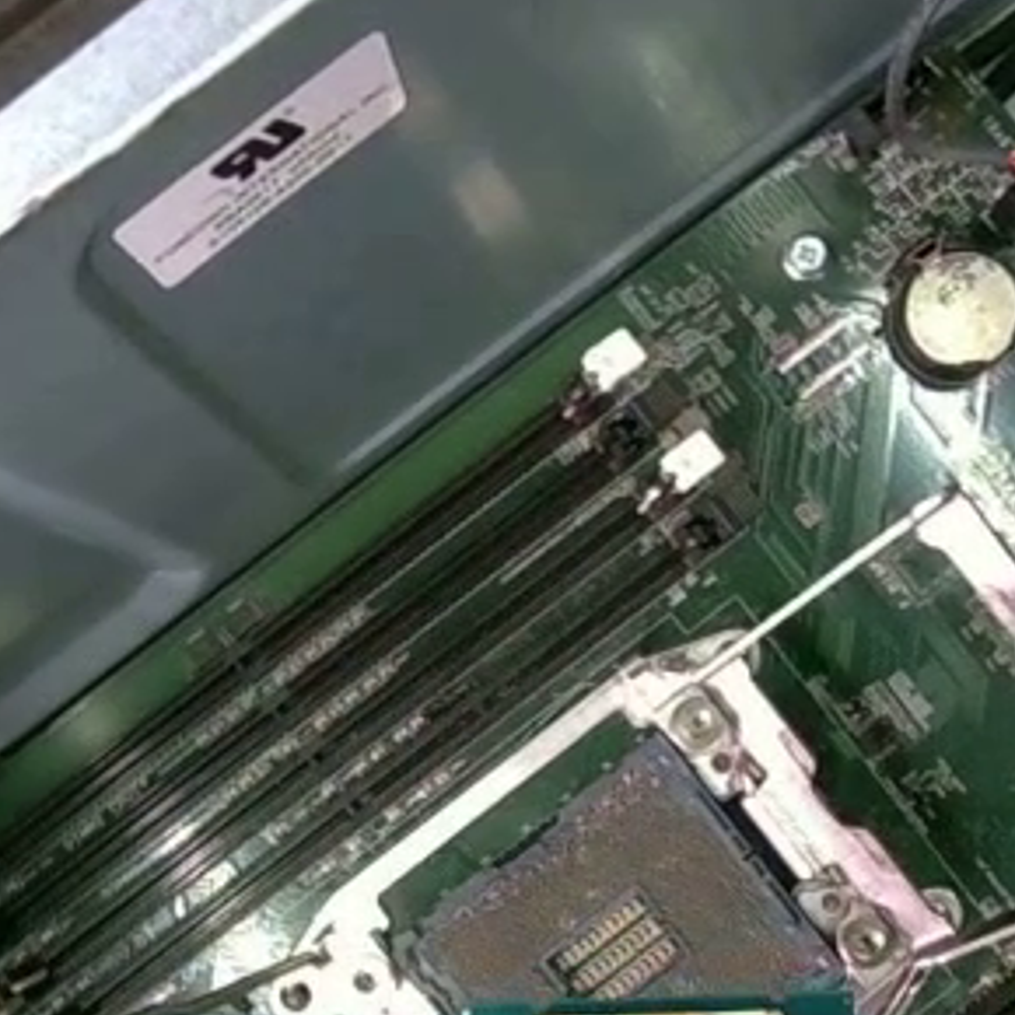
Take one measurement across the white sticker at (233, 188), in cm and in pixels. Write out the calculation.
Real size ≈ 3.0 cm
Opposite edges: (140, 261), (395, 64)
Apparent size = √((395 - 140)² + (261 - 64)²) = 322 px
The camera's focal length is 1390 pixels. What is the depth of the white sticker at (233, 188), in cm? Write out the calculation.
Distance from the camera = focal length · real size / apparent size = 1390 · 3.0 / 322 = 13.0 cm
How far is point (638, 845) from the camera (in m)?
0.233
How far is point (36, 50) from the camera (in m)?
0.089
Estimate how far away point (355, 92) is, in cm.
12.8
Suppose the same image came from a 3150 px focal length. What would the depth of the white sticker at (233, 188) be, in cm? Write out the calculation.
Distance from the camera = focal length · real size / apparent size = 3150 · 3.0 / 322 = 29.3 cm
